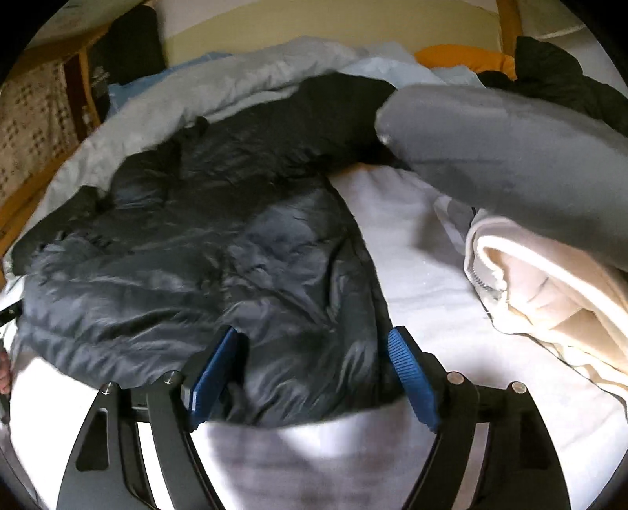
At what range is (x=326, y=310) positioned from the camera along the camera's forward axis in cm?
14.6

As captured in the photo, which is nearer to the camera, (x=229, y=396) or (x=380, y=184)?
(x=229, y=396)

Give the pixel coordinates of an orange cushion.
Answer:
(463,55)

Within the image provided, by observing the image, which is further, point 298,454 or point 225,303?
point 225,303

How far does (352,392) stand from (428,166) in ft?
0.387

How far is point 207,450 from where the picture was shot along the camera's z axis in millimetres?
97

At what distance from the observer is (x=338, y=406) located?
108 mm

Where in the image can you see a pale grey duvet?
(177, 90)

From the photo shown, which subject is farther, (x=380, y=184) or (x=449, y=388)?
(x=380, y=184)

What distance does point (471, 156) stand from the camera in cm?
8.1

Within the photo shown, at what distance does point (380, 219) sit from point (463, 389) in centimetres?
18.9

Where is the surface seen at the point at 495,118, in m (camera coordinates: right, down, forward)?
(0.084, -0.067, 0.071)

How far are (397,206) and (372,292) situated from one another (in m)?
0.126

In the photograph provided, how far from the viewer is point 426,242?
0.194 m

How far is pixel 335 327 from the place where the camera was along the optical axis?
13.8 centimetres

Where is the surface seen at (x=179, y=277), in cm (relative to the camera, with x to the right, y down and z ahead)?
(-10.5, 1.0, 17.1)

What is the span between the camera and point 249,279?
0.167 m

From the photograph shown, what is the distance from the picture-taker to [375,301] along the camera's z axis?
6.07 inches

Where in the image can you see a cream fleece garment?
(550, 294)

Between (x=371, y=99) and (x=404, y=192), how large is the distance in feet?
0.535
